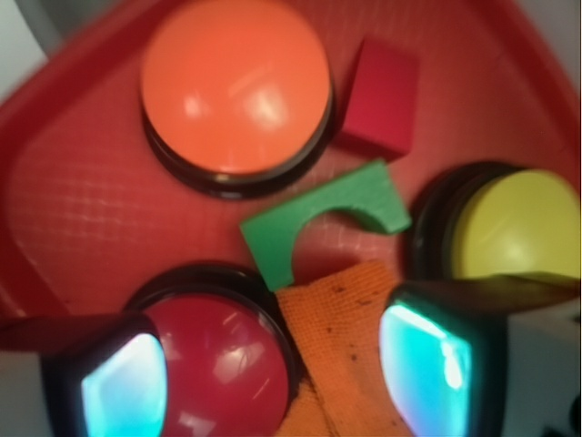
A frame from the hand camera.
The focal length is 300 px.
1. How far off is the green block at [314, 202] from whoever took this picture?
112 mm
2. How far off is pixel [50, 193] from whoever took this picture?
136 mm
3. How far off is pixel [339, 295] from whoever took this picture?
111 mm
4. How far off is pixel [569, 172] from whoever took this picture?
155 mm
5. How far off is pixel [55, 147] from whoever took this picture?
136 mm
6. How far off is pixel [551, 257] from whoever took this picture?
112 mm
